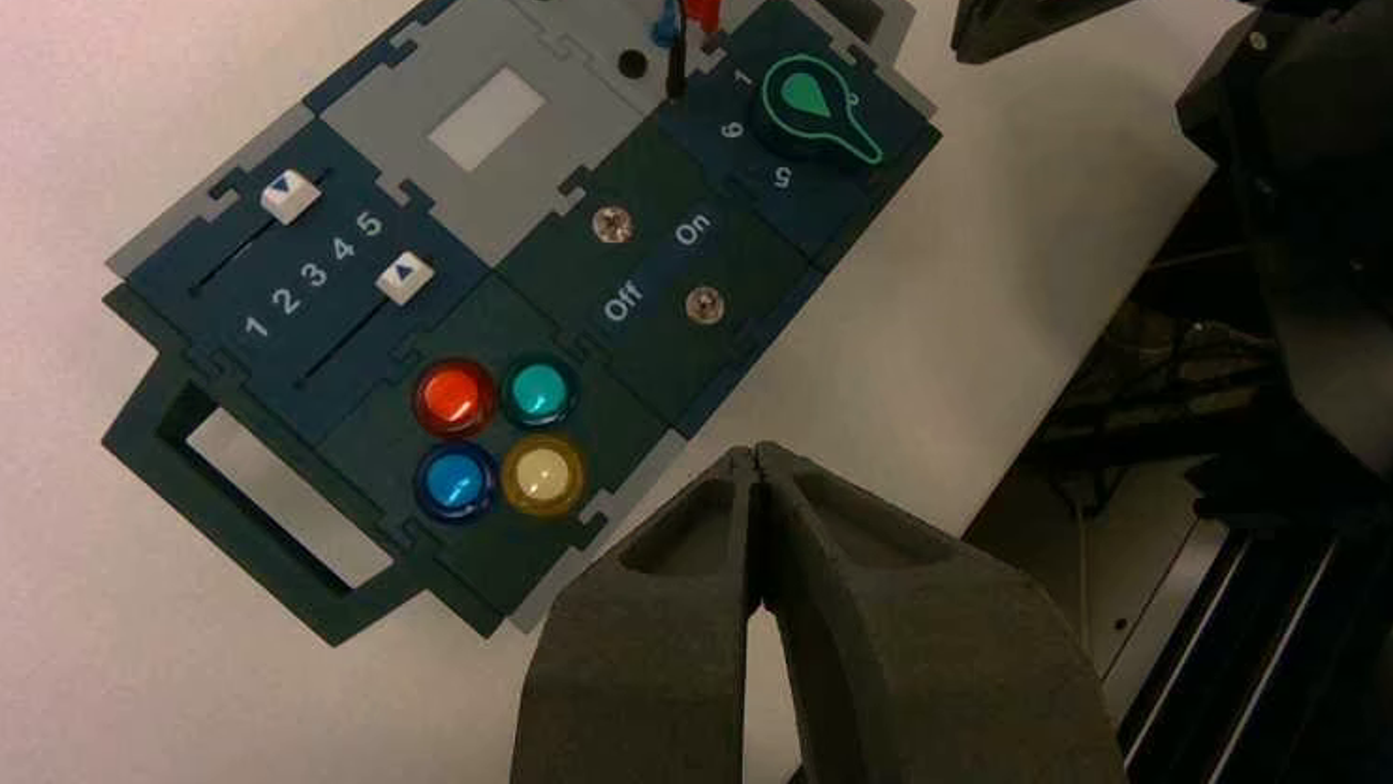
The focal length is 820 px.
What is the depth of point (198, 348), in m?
0.311
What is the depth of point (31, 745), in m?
0.344
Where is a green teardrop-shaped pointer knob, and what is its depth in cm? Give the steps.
Location: (805, 106)
Opposite edges: (815, 157), (825, 61)
Size in the image = √((825 − 815)² + (157 − 61)²) = 97 px
True size ≈ 4.5 cm
Distance = focal length × true size ÷ size in the image = 820 × 4.5 ÷ 97 = 38.0 cm
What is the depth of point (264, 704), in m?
0.364
